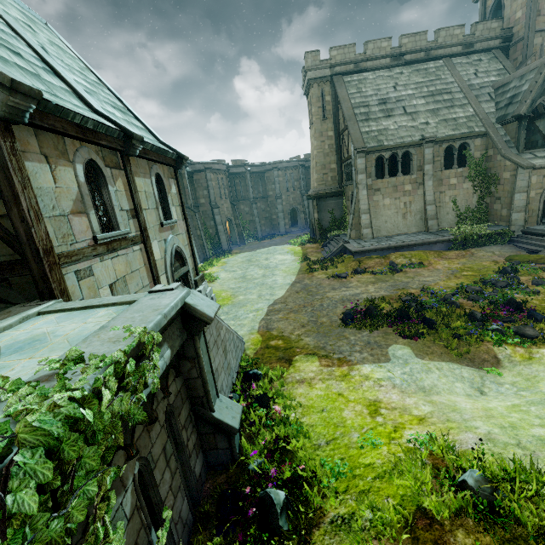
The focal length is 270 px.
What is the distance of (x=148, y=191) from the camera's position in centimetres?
991

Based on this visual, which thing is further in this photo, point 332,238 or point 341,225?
point 341,225

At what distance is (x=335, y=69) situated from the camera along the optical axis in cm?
2383

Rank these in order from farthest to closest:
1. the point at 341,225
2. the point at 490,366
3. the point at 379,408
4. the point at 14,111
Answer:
1. the point at 341,225
2. the point at 490,366
3. the point at 379,408
4. the point at 14,111

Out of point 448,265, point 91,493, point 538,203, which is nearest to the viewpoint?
point 91,493

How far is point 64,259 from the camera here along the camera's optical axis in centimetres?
576

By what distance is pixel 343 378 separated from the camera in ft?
25.6

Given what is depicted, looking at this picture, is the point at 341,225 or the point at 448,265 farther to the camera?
the point at 341,225

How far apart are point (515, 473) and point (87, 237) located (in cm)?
912

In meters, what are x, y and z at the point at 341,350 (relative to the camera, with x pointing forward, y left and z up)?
(9.16, -2.33, -2.62)

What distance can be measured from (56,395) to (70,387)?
28cm

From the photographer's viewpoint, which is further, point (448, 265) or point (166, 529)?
point (448, 265)

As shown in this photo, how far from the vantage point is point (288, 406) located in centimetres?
685

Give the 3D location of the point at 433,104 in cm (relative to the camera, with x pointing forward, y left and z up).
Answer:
(2141, -1261, 1321)

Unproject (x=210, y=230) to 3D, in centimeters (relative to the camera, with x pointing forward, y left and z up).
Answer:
(3216, 729, 497)

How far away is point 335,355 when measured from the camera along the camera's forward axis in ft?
29.3

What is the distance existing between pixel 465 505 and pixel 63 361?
529 centimetres

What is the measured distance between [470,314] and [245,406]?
8.51m

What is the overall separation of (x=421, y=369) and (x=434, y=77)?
25935 millimetres

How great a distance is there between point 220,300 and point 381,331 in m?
8.92

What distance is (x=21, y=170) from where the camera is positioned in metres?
4.97

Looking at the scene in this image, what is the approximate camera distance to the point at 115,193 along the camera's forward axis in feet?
25.9

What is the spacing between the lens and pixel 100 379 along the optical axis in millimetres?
2422
